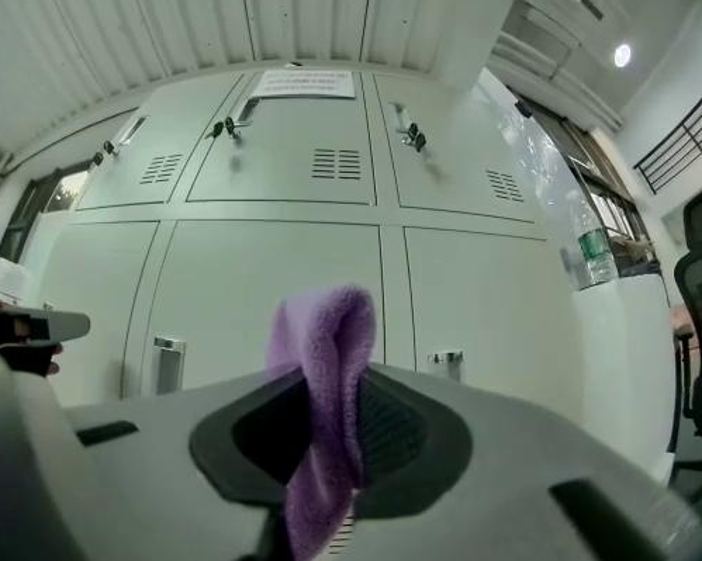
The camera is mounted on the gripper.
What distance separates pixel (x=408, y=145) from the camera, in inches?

The distance between the lens and pixel (x=408, y=145) is 12.0 inches.

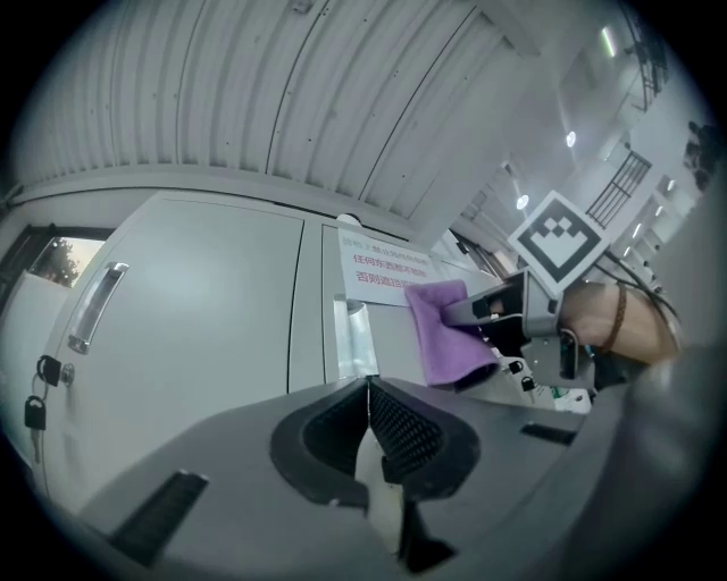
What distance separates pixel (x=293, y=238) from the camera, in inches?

The distance between the lens and pixel (x=293, y=238) is 9.0 inches.

